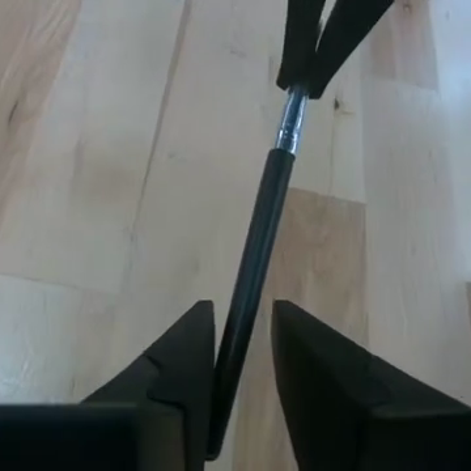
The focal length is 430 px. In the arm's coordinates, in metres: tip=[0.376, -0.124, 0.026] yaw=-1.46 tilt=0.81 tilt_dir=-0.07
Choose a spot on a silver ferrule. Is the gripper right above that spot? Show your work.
Silver ferrule: pixel (289, 136)
Where the gripper would land: (251, 313)
Error right in the image ≈ 0.010 m
Error up in the image ≈ 0.049 m
Image right, in the arm's axes = (cos(yaw), sin(yaw)) = (cos(-1.46), sin(-1.46)) = (0.111, -0.994)
Image up, in the arm's axes = (-sin(yaw), cos(yaw)) = (0.994, 0.111)
Move = error right * image right + error up * image up = 0.010 * (0.111, -0.994) + 0.049 * (0.994, 0.111) = (0.050, -0.005) m
Target = tip + move = (0.376, -0.124) + (0.050, -0.005) = (0.426, -0.129) m
Distance to move = sqrt(0.050^2 + (-0.005)^2) = 0.050 m
Lined up (within 0.02 m)? 0.050 >= 0.02, so no
